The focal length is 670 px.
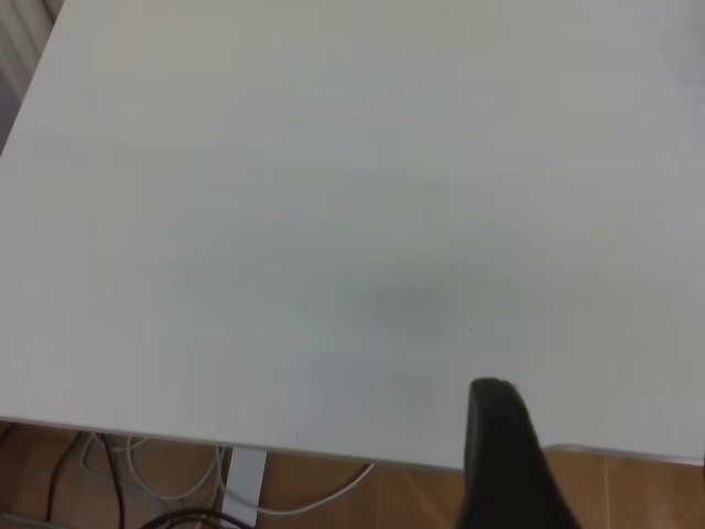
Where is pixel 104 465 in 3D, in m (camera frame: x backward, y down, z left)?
(-1.445, 0.410, 0.543)

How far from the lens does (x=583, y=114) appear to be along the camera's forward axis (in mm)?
583

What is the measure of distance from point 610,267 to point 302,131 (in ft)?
0.89

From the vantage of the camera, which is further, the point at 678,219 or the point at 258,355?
the point at 678,219

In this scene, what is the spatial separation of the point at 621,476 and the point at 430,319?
1115mm

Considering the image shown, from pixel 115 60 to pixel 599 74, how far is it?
0.42 meters

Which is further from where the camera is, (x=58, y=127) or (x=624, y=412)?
(x=58, y=127)

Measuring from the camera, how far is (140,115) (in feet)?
1.86

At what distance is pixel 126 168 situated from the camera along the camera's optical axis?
21.43 inches

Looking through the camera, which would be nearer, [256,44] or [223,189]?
[223,189]

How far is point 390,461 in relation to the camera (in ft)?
1.50

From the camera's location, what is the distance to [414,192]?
0.55m

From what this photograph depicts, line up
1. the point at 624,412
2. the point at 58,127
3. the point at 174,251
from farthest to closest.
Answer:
the point at 58,127, the point at 174,251, the point at 624,412

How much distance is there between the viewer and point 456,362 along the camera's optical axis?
485mm

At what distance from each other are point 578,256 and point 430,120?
0.551 ft

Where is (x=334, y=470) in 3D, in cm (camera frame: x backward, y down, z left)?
(-138.3, 40.4, 5.3)

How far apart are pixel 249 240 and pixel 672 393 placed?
32.8 cm

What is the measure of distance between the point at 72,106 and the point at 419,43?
30.4 centimetres

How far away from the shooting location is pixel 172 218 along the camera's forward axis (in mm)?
526

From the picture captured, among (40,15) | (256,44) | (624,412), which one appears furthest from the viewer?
(40,15)

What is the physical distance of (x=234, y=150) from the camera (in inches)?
21.88

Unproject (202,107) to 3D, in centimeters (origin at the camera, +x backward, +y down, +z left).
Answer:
(-57.3, -14.0, 13.3)

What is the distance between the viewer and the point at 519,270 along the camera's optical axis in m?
0.52
